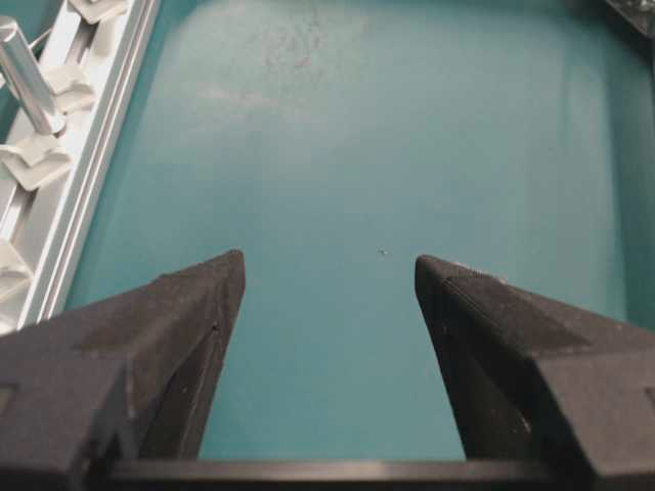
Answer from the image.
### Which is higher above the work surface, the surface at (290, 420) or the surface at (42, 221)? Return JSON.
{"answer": "surface at (42, 221)"}

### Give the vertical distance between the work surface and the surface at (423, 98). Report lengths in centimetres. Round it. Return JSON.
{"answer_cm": 0}

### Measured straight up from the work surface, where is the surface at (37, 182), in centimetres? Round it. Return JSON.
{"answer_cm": 3}

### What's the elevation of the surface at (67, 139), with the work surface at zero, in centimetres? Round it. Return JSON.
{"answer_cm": 3}

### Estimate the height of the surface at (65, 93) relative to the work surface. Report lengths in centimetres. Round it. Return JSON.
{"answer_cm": 3}

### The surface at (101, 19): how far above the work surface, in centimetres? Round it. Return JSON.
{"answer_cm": 3}

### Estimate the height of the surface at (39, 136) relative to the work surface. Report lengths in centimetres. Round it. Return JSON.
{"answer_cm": 3}

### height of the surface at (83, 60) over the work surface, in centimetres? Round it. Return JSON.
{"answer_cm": 3}

